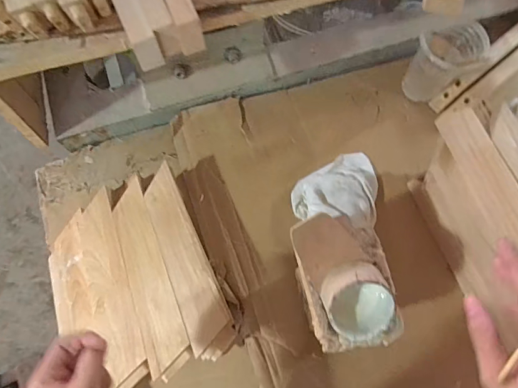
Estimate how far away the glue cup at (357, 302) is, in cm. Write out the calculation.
Edge pixels: (344, 265), (372, 340)
Physical size ≈ 9.9 cm
Size in pixels = √((372 − 344)² + (340 − 265)²) = 80 px
Focal length ≈ 380 px
Depth = focal length × physical size ÷ size in pixels = 380 × 9.9 ÷ 80 = 47.0 cm
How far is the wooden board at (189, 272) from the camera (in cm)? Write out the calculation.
Edge pixels: (159, 168), (219, 355)
Physical size ≈ 30.4 cm
Size in pixels = √((219 − 159)² + (355 − 168)²) = 196 px
Depth = focal length × physical size ÷ size in pixels = 380 × 30.4 ÷ 196 = 58.9 cm
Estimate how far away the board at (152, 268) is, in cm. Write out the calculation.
Edge pixels: (128, 182), (175, 371)
Physical size ≈ 29.7 cm
Size in pixels = √((175 − 128)² + (371 − 182)²) = 195 px
Depth = focal length × physical size ÷ size in pixels = 380 × 29.7 ÷ 195 = 57.9 cm
